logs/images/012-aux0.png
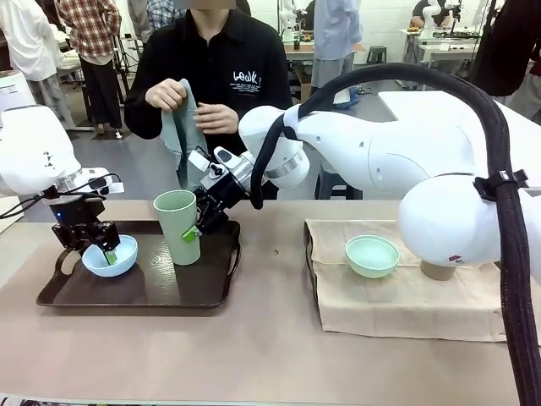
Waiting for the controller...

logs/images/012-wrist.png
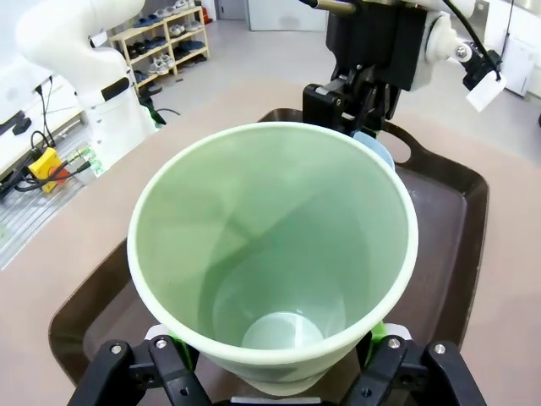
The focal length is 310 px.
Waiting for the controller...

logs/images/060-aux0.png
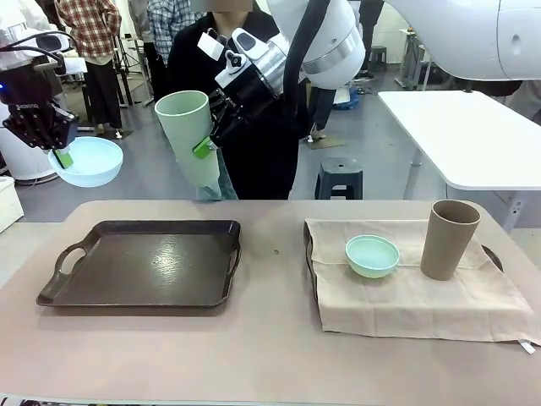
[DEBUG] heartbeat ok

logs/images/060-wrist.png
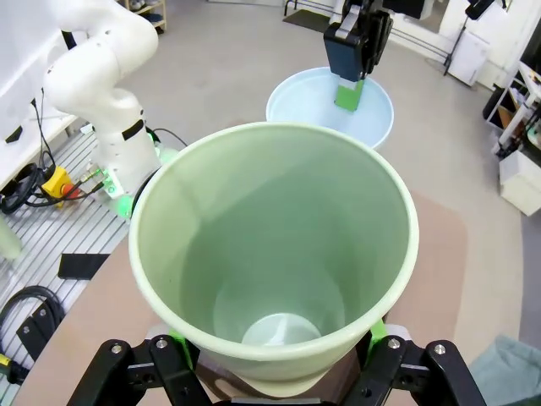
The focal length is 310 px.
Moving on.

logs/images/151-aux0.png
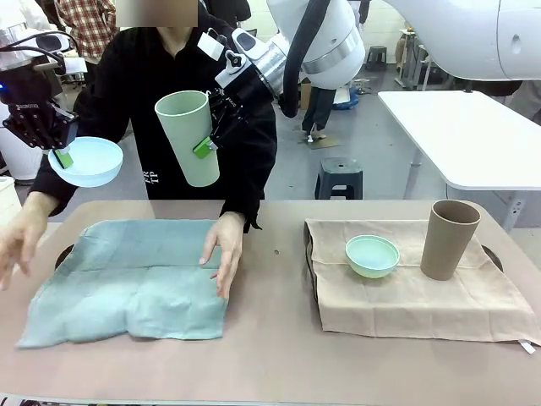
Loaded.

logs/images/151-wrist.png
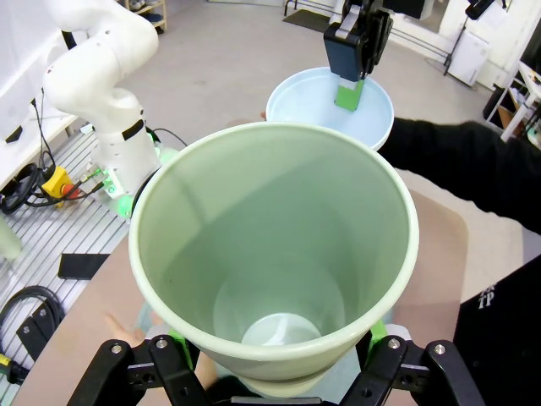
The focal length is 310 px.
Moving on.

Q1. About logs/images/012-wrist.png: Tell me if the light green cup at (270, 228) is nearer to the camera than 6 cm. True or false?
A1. False

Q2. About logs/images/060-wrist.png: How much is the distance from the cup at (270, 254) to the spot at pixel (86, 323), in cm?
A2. 41 cm

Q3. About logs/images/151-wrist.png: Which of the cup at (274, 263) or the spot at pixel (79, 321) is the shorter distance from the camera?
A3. The cup at (274, 263)

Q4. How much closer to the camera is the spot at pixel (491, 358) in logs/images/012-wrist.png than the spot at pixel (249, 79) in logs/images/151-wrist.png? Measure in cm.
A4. 213 cm

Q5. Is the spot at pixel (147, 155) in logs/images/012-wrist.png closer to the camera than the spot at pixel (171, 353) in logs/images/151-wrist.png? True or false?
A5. False

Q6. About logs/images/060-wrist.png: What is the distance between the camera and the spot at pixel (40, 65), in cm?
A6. 64 cm

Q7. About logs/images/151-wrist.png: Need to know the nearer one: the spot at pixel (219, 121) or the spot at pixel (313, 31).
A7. The spot at pixel (219, 121)

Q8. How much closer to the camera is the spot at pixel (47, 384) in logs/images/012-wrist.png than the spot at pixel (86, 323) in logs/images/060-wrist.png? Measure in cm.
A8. 21 cm

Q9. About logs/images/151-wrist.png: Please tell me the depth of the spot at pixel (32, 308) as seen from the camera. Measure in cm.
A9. 51 cm

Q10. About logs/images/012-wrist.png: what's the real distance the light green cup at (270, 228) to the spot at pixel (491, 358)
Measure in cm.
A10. 22 cm

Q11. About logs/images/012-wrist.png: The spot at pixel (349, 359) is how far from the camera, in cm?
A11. 20 cm

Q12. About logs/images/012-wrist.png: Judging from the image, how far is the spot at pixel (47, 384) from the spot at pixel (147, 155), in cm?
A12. 31 cm

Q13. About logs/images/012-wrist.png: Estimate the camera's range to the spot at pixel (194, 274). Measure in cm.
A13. 12 cm

